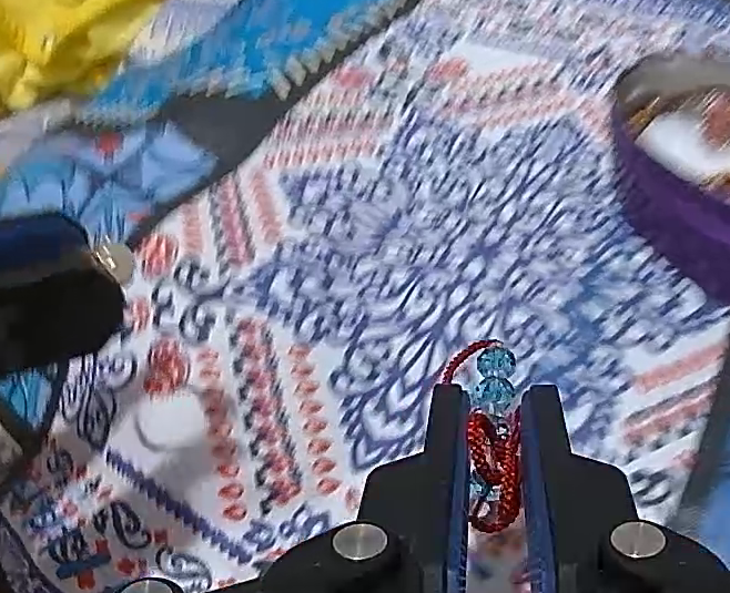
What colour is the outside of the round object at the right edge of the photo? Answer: Purple
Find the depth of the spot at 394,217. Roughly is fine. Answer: ~217 mm.
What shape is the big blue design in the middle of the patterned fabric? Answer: It is shaped like a star or flower with pointed parts.
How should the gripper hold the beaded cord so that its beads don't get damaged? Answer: Gently, without squeezing hard
